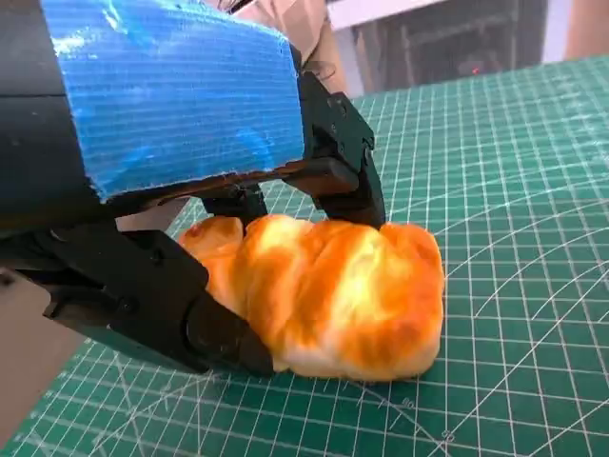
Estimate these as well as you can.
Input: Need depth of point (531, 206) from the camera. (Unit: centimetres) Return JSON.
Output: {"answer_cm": 18.3}
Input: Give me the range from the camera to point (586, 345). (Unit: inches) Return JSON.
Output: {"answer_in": 5.0}
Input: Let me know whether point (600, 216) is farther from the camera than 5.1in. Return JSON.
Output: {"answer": true}
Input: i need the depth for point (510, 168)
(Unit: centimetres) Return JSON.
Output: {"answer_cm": 20.9}
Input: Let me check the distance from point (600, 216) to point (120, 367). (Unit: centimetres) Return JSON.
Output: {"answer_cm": 23.6}
